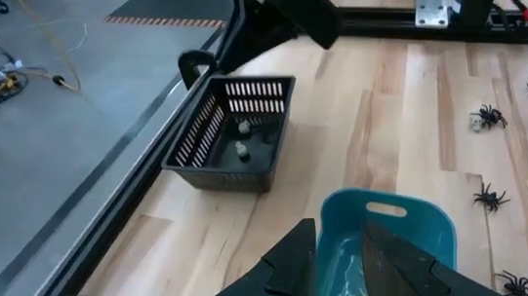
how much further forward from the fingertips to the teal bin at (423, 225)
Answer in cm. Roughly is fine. The fingertips would draw level with the teal bin at (423, 225) after a forward move of 13cm.
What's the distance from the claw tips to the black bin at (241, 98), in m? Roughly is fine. The black bin at (241, 98) sits 0.34m from the gripper's fingertips.
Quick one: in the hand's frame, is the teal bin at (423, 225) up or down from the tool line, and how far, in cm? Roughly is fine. The TCP, moving up or down in the gripper frame to center on the teal bin at (423, 225), needs to go 7cm down.
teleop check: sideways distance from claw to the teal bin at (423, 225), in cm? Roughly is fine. The TCP must translate sideways to align with the teal bin at (423, 225), by 8cm to the right.
